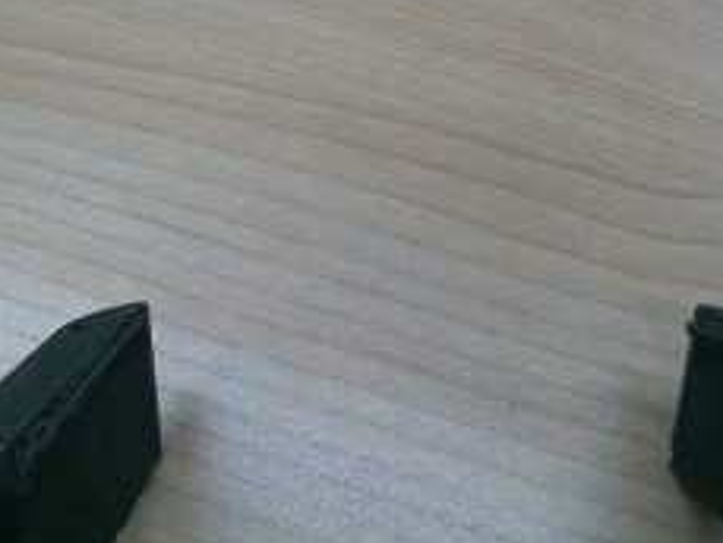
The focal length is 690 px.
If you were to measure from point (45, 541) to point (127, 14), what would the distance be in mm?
122

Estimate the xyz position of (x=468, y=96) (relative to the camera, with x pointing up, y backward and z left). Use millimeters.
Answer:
(35, -137, -21)

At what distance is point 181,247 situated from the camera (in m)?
0.120

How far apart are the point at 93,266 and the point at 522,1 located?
106mm

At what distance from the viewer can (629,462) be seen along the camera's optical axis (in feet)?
0.331

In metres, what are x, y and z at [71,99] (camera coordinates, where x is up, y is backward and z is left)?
(0.034, -0.137, 0.058)

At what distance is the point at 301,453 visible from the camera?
0.102m

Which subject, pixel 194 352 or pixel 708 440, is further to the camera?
pixel 194 352

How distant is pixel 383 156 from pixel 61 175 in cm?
6.0

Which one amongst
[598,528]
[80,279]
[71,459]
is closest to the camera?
[71,459]

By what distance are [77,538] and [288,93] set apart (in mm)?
95

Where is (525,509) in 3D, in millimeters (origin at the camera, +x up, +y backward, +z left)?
(-34, -98, -24)

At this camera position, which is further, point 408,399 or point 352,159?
point 352,159

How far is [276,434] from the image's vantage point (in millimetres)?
104

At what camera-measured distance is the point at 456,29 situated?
147mm

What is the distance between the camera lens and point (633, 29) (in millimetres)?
147

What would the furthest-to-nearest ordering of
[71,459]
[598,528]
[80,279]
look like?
[80,279]
[598,528]
[71,459]

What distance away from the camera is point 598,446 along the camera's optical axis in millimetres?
102

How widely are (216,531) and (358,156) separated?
0.071 meters

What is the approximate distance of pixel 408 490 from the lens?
99mm

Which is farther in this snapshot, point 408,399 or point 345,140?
point 345,140

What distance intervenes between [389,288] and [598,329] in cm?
3.5

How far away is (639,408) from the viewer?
4.13 inches
